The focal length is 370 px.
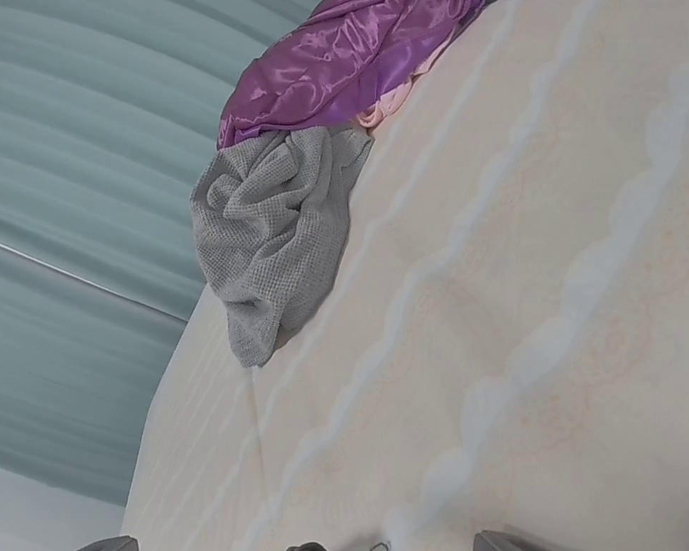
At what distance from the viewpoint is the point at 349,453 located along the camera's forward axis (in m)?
0.159

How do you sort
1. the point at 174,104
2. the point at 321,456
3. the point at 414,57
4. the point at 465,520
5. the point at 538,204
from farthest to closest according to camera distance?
the point at 174,104
the point at 414,57
the point at 321,456
the point at 538,204
the point at 465,520

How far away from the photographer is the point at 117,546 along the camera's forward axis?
0.200 ft

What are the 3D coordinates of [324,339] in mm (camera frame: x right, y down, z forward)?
(-12, 41, 237)

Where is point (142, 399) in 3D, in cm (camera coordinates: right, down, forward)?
(-108.0, 63.0, 170.5)

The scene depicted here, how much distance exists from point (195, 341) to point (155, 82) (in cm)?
104.7

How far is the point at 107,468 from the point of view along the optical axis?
1818 millimetres

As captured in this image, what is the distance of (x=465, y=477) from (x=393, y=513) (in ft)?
0.115

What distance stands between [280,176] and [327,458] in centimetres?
22.0

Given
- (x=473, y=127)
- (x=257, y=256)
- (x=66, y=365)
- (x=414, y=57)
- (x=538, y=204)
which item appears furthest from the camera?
(x=66, y=365)

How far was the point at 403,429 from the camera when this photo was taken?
139mm

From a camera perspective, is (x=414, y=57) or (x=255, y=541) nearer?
(x=255, y=541)

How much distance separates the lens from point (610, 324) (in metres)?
0.092

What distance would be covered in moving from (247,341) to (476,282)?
22.6 cm

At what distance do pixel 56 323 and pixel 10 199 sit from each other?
0.618 m

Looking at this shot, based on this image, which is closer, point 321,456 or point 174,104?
point 321,456

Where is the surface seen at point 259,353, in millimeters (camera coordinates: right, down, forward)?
(-73, 66, 307)

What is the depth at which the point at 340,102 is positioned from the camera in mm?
342

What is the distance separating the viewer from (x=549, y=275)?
0.390 feet

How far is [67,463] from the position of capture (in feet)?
5.640

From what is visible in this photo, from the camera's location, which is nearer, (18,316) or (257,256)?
(257,256)

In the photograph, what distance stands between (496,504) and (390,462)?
2.05 inches

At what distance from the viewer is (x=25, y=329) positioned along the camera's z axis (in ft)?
4.575
